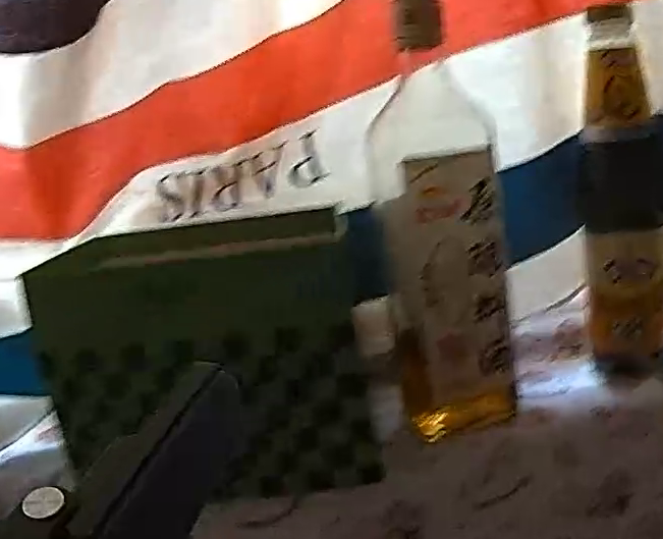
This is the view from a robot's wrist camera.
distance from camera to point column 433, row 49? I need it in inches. 13.0 inches.
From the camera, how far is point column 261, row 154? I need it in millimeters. 406 millimeters.
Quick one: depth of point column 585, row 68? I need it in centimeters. 35.9 centimeters.
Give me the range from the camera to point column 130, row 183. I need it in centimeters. 39.7 centimeters.
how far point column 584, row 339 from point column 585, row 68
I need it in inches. 7.9 inches.
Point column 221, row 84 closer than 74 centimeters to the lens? Yes.
